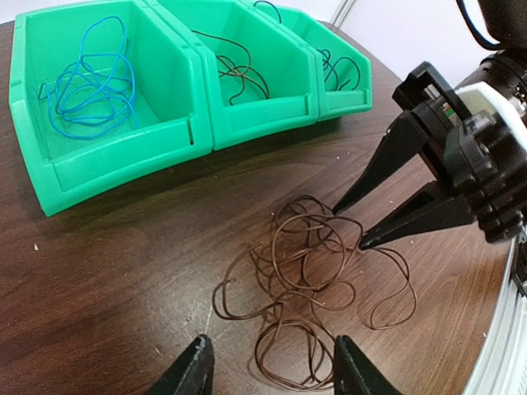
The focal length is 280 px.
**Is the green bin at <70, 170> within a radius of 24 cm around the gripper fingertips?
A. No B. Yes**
B.

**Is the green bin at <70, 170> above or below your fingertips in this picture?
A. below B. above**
B.

